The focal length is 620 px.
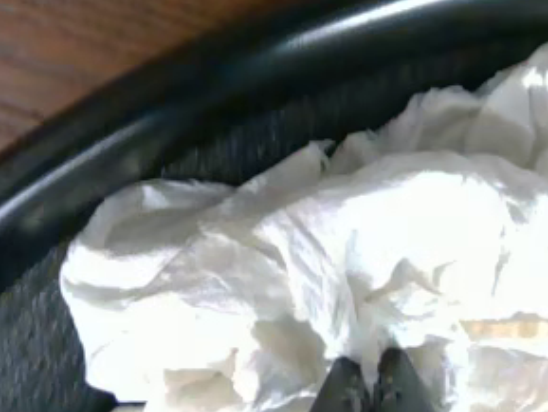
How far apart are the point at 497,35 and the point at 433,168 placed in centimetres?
2.7

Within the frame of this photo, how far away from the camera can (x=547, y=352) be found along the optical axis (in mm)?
99

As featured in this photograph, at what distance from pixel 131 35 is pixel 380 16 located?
0.044 meters

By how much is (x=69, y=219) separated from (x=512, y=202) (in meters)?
0.072

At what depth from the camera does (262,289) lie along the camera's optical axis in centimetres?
9.9

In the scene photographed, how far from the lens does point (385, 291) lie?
3.82 inches

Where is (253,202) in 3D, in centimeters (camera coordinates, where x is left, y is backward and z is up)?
(0.3, -10.5, 0.1)

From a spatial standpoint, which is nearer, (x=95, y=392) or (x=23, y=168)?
(x=23, y=168)

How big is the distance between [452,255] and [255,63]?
0.042 m

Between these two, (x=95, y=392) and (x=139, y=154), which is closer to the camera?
(x=139, y=154)

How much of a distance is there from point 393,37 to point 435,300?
4.2 cm

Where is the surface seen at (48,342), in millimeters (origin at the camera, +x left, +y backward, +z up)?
(41, -123, -25)

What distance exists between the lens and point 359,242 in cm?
9.5

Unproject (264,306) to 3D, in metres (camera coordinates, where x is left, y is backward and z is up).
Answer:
(0.001, -0.099, -0.016)

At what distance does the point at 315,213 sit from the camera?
95mm

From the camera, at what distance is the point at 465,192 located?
3.52 inches

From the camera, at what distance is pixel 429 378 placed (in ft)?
0.323

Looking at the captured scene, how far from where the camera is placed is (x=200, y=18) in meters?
0.107

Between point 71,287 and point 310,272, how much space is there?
0.039 meters

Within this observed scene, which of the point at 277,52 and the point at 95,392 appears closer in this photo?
the point at 277,52

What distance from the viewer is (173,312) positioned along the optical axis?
0.101 metres
